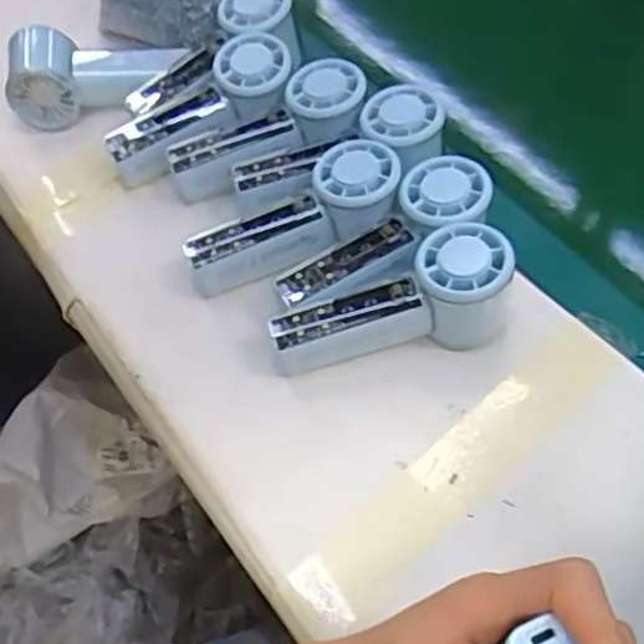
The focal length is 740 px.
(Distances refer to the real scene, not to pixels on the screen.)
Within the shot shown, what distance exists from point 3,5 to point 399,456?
60.0cm

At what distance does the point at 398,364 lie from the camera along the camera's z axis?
1.552 feet

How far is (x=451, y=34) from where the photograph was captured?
117.2cm

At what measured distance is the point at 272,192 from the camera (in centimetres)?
53.6

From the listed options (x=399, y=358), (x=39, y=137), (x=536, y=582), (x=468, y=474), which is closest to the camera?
(x=536, y=582)

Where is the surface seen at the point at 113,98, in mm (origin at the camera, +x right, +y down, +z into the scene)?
(-165, -169, 631)

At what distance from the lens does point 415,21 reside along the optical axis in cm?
118.0

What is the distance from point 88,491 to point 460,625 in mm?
1034

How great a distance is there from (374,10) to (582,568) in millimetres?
1128

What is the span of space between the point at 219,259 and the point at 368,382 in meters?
0.129

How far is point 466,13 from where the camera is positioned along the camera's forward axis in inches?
43.52

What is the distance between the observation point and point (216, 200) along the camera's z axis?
56.9 cm

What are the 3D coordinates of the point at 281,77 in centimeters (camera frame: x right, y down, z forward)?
(-2.8, -16.5, 56.3)

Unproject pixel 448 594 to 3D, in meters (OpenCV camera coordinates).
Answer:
(0.046, 0.100, 0.255)

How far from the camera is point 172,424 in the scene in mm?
468

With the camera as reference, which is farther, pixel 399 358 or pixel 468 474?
pixel 399 358

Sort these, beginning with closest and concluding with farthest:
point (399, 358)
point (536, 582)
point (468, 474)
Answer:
point (536, 582)
point (468, 474)
point (399, 358)

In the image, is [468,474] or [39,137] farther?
[39,137]

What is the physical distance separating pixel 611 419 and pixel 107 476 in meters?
0.937

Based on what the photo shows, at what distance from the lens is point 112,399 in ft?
3.976

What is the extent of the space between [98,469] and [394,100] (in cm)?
87.1

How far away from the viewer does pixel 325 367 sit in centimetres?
47.7
